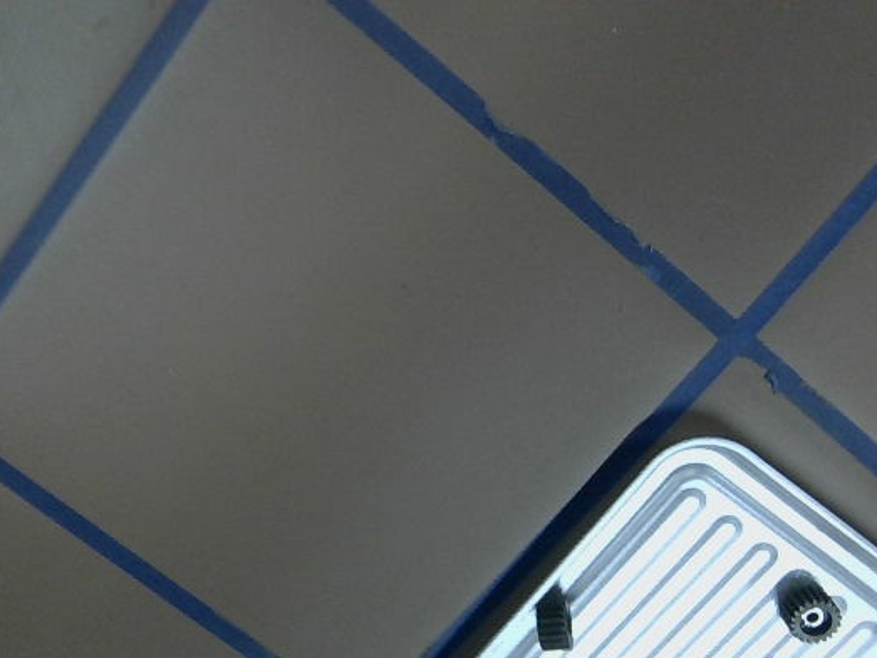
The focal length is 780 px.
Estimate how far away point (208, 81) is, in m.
0.294
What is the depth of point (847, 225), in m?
0.298
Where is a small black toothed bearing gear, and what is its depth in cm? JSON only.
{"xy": [810, 613], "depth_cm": 32.5}
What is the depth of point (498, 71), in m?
0.290
